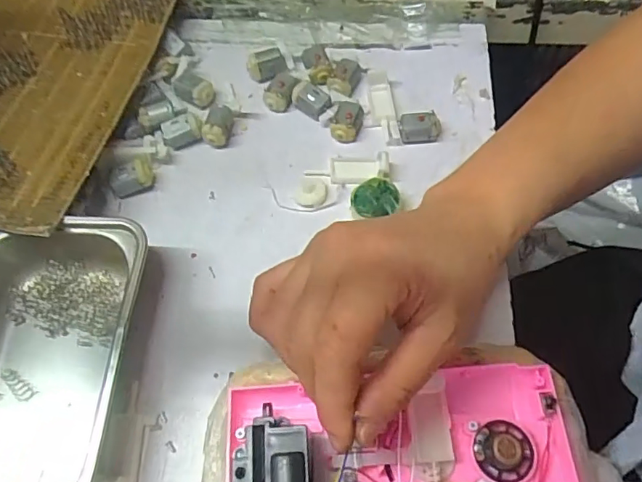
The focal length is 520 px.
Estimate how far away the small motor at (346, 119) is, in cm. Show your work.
Edges: (346, 101), (346, 143)
Physical size ≈ 3.1 cm
Size in the image = 143 − 101 = 42 px
Distance from the camera = focal length × physical size / size in the image = 520 × 3.1 / 42 = 38.4 cm
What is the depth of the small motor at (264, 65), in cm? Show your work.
Edges: (247, 70), (285, 58)
Physical size ≈ 3.1 cm
Size in the image = √((285 − 247)² + (70 − 58)²) = 40 px
Distance from the camera = focal length × physical size / size in the image = 520 × 3.1 / 40 = 40.3 cm
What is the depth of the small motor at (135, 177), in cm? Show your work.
Edges: (109, 184), (153, 170)
Physical size ≈ 3.3 cm
Size in the image = √((153 − 109)² + (184 − 170)²) = 46 px
Distance from the camera = focal length × physical size / size in the image = 520 × 3.3 / 46 = 37.3 cm
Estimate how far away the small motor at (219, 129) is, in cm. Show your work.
Edges: (217, 104), (217, 148)
Physical size ≈ 3.2 cm
Size in the image = 148 − 104 = 44 px
Distance from the camera = focal length × physical size / size in the image = 520 × 3.2 / 44 = 37.8 cm
